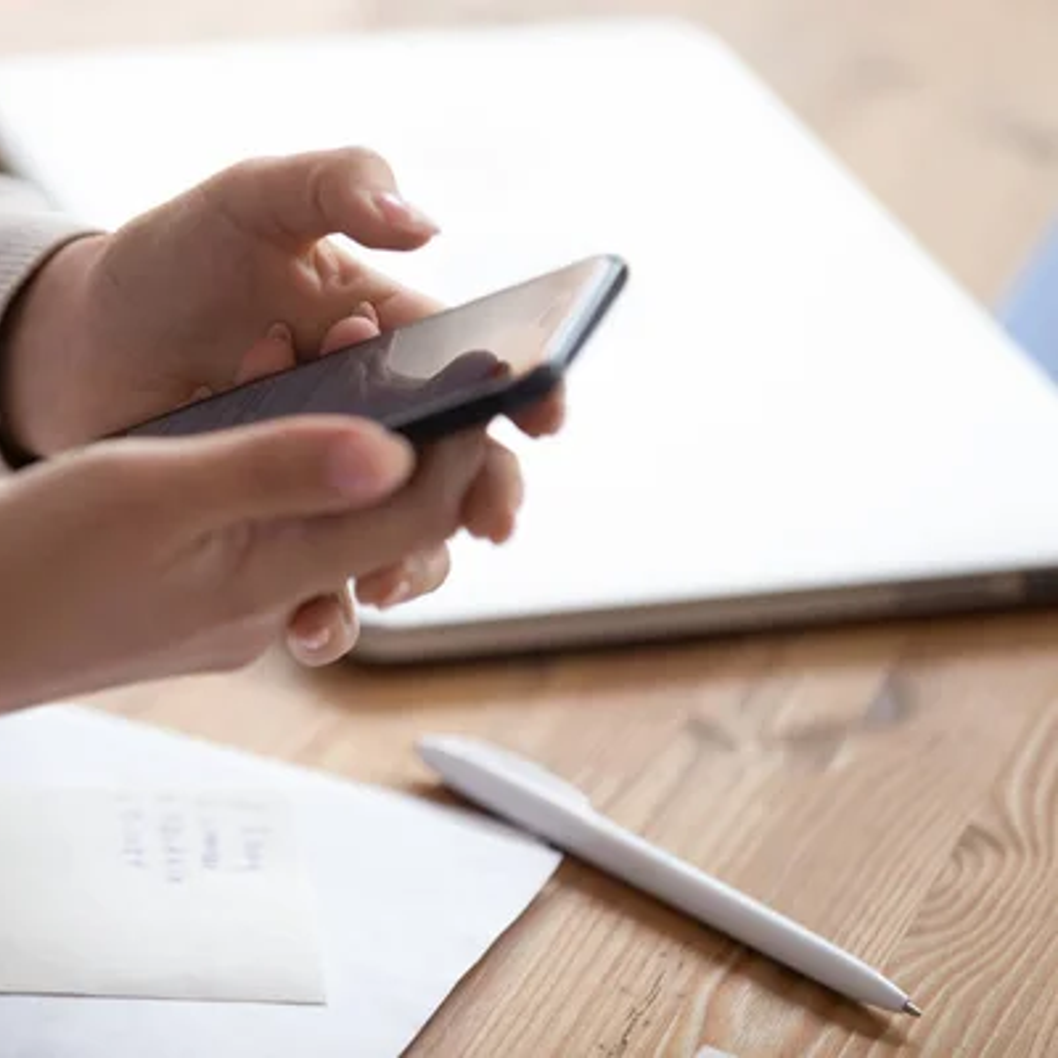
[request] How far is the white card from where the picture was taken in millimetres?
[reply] 670
